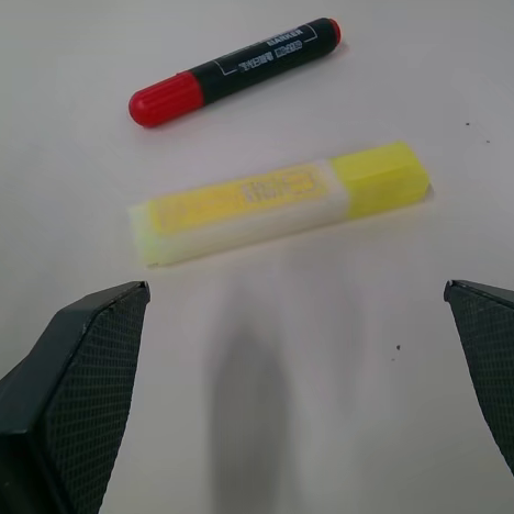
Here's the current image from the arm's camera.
The distance between the lens and the highlighter is 15 cm.
distance from the highlighter to the red marker is roughly 8 cm
